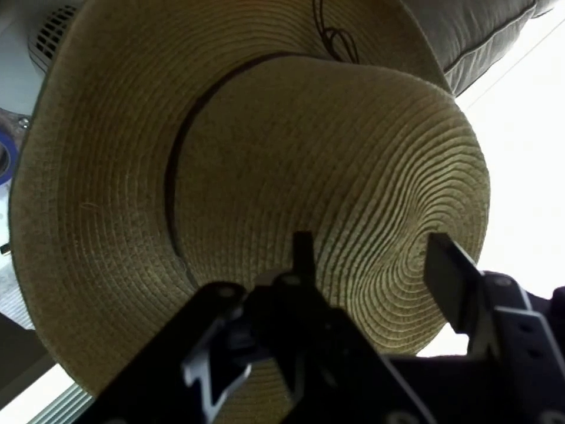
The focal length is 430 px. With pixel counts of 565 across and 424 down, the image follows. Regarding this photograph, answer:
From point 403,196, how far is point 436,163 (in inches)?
1.09

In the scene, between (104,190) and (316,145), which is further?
(104,190)

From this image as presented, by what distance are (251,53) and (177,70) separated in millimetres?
41

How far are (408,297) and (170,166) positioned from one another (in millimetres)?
136

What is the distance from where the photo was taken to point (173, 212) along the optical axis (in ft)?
0.676

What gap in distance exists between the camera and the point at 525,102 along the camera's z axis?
1.185 m

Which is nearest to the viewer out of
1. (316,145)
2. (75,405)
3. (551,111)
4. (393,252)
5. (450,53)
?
(316,145)

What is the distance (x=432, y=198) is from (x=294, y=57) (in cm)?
10.0

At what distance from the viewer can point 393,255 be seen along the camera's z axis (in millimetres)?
200

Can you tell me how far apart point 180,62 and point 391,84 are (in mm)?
104

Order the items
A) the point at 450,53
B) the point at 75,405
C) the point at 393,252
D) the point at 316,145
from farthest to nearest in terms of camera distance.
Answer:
1. the point at 75,405
2. the point at 450,53
3. the point at 393,252
4. the point at 316,145

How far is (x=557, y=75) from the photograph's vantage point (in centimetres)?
117.9

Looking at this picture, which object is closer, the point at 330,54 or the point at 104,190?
the point at 104,190

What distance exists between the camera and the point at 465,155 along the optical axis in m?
0.210

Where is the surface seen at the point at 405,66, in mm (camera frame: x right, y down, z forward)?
(83, -99, 292)

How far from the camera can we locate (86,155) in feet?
0.668

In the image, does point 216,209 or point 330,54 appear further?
point 330,54

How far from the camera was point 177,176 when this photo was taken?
203 mm

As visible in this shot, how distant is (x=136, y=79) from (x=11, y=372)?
120.5cm

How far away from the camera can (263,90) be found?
0.199 m

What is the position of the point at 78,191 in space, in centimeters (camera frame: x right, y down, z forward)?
(-9.6, -1.0, 20.5)

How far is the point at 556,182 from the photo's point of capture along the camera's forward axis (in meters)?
1.107

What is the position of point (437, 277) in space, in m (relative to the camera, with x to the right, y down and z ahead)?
(0.057, 0.024, 0.157)
